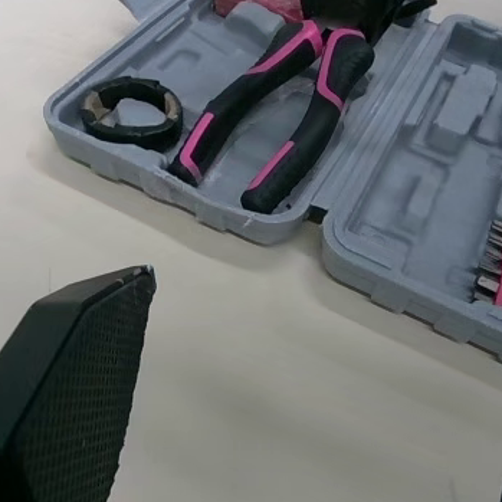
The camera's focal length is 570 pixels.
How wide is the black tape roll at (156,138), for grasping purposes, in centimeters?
Best guess: 4.5 centimeters.
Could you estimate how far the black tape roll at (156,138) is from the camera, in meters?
Depth: 0.240 meters.
